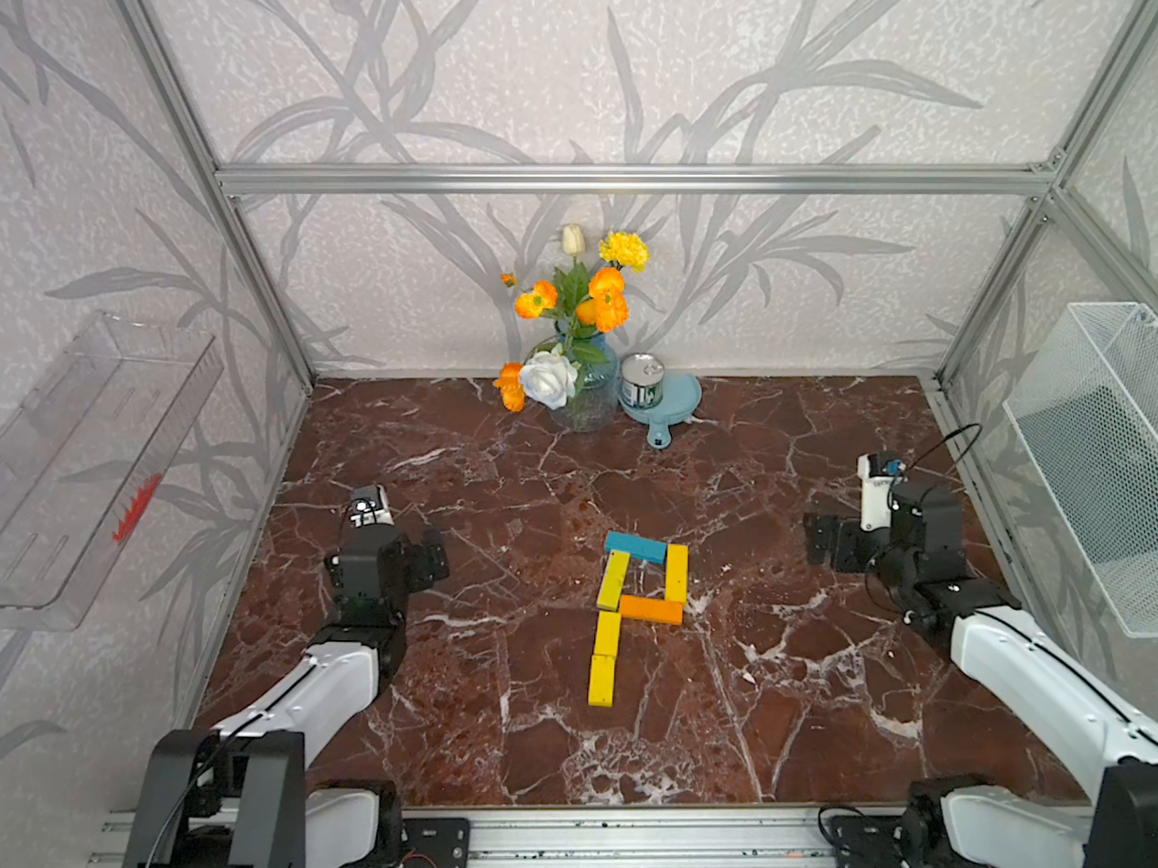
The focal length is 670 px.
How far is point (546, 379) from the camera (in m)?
0.841
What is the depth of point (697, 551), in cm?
100.4
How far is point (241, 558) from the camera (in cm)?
105.7
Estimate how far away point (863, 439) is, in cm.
114.4
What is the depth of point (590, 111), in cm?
91.1
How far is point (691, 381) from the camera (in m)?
1.213
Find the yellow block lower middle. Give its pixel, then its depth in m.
(609, 623), 0.917 m
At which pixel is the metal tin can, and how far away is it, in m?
(643, 374), 1.162 m
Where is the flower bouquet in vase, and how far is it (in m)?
(571, 376), 0.848 m
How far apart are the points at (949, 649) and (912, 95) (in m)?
0.713
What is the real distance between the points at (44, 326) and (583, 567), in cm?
69.6
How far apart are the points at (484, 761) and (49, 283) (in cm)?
71.5
